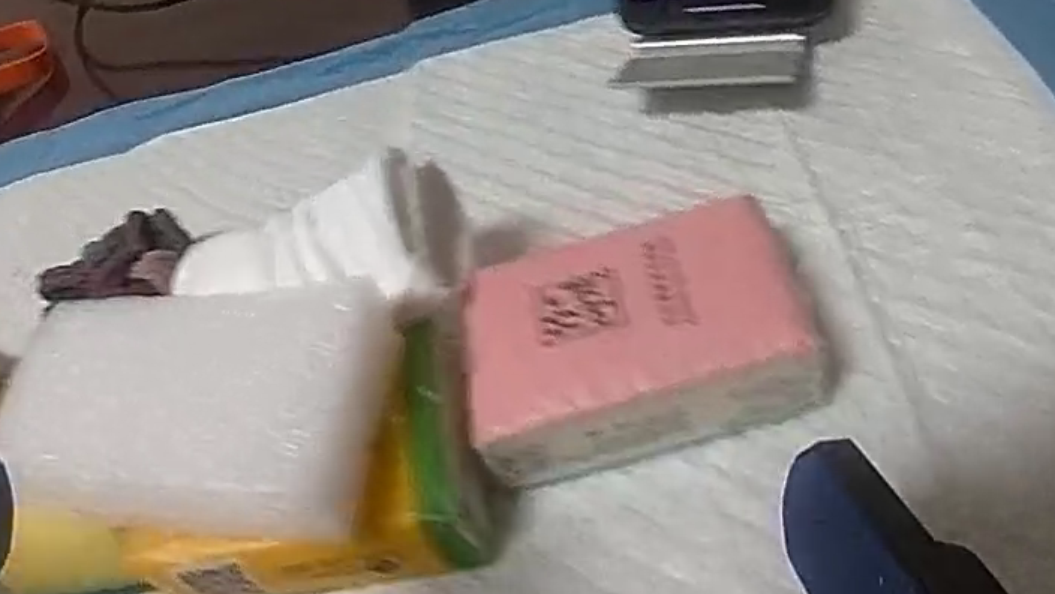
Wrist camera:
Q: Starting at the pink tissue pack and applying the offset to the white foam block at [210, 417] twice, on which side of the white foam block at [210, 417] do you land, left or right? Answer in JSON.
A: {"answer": "left"}
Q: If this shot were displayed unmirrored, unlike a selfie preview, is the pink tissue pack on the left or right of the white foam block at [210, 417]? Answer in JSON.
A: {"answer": "right"}
